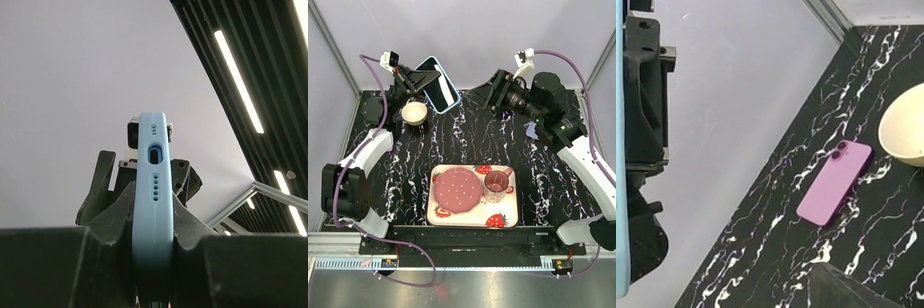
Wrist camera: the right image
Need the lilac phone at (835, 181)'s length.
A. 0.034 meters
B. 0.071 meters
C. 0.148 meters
C
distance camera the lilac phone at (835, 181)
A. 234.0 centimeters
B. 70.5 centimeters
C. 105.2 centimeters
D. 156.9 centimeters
B
